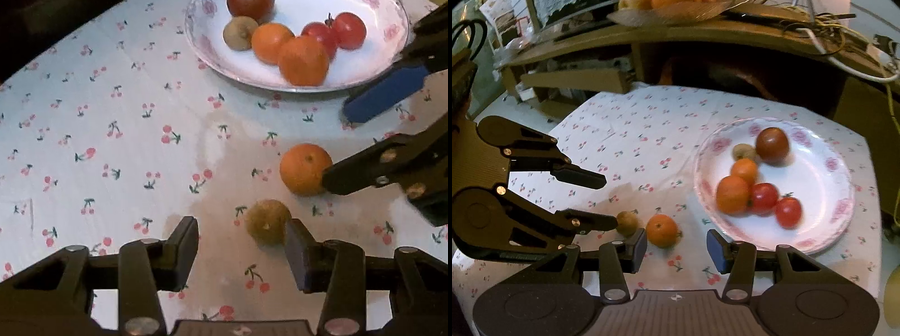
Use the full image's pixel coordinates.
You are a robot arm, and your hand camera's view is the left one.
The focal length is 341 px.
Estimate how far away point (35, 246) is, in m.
0.195
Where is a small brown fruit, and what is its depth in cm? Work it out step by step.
Location: (239, 33)
Edges: (224, 27), (251, 37)
Size in pixels = sqrt((251 - 224)^2 + (37 - 27)^2) = 29 px
Physical size ≈ 2.2 cm
Distance from the camera = focal length * physical size / size in pixels = 341 * 2.2 / 29 = 25.9 cm
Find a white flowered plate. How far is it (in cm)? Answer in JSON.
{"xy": [375, 12], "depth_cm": 26.5}
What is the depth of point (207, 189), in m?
0.211
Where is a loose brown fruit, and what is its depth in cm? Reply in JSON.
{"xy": [267, 221], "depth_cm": 17.6}
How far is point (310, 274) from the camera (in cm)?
10.3
